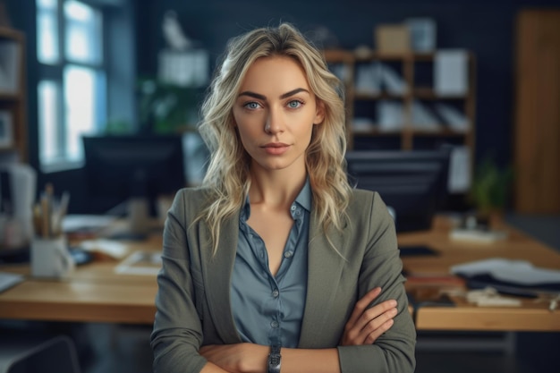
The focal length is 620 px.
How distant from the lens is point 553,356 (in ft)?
10.7

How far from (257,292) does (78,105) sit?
544cm

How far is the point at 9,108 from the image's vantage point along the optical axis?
4.29m

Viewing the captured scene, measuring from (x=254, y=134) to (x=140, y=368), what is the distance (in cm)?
202

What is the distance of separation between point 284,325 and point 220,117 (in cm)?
48

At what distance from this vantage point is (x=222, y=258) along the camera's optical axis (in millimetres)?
1342

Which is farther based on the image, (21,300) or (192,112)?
(192,112)

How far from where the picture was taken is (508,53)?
24.3 feet

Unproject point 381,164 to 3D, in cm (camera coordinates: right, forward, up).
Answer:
(38, 229, 8)

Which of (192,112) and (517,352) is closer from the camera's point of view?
(517,352)

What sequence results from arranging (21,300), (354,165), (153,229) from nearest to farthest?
(21,300)
(354,165)
(153,229)

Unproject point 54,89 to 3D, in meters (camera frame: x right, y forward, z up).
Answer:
(-2.10, 5.74, 0.91)

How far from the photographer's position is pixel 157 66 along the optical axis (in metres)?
7.42

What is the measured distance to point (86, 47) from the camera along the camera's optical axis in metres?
6.50

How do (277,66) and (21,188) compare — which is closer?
(277,66)

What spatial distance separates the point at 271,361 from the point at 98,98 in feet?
19.8

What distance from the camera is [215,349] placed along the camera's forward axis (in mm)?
1336

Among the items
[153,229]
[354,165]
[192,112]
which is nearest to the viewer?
[354,165]

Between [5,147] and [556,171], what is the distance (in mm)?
6132

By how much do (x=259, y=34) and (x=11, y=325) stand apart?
1.81 metres

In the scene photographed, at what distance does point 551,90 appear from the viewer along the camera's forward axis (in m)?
7.36

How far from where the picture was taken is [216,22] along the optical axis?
746 centimetres

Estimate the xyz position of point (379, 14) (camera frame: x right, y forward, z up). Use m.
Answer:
(1.19, 7.39, 2.05)
